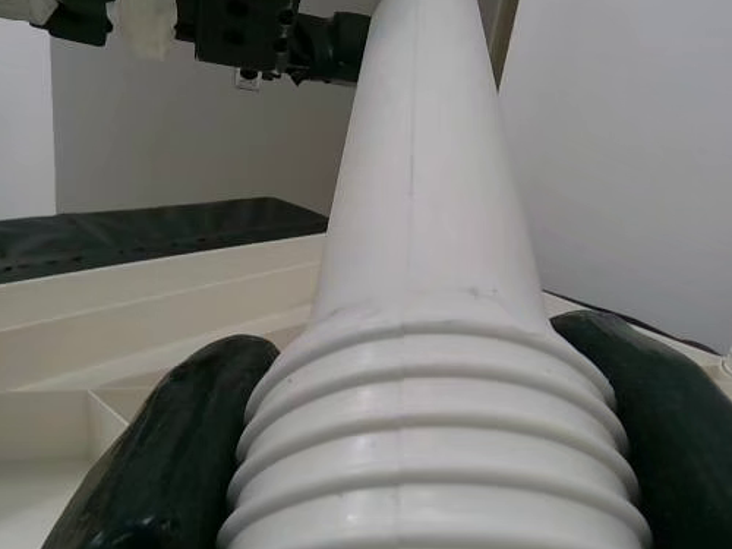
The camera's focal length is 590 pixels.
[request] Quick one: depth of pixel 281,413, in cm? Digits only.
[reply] 6
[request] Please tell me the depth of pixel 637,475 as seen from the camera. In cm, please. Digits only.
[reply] 6
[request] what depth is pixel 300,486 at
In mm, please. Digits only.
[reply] 58
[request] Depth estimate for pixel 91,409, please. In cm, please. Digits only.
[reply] 21
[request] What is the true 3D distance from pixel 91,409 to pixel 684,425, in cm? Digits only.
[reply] 20
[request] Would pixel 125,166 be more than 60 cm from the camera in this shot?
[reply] yes
